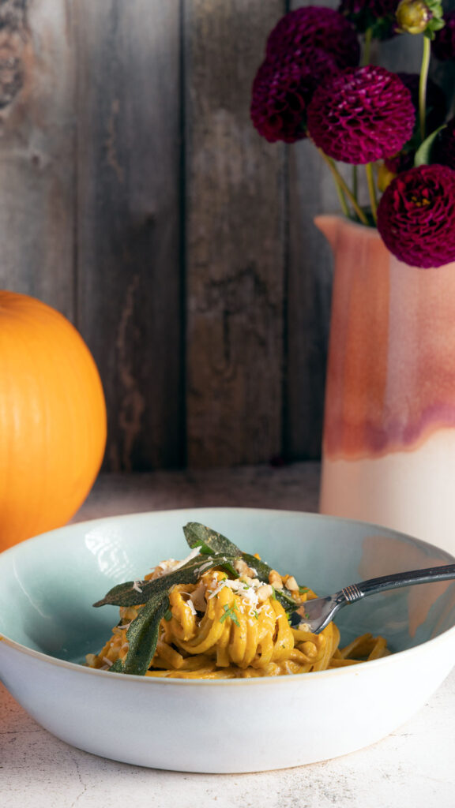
Please determine how far apart the green flower stem @ column 423, row 84 and the pumpkin pasta @ column 232, row 629 are.
Answer: ~36.6 cm
Given point column 9, row 448 and the pumpkin pasta, return the one farther from the camera.
Answer: point column 9, row 448
Point column 449, row 540 — depth?
Answer: ~83.4 cm
Quick one: depth of the green flower stem @ column 423, row 84?
Answer: ~82.0 cm
Guess how far the dark red dahlia flower @ column 361, row 114 is from the lens.
Answer: ~79.9 cm
